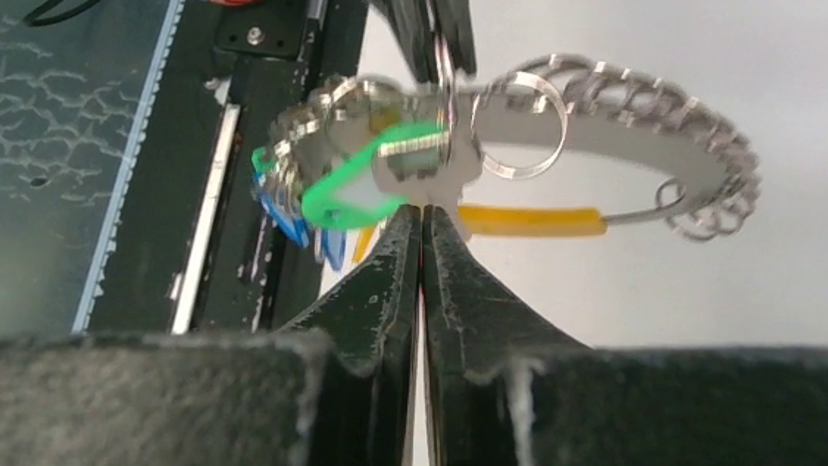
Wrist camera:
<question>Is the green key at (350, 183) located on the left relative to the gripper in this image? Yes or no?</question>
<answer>yes</answer>
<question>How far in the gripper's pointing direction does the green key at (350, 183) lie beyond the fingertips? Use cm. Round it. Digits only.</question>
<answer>1</answer>
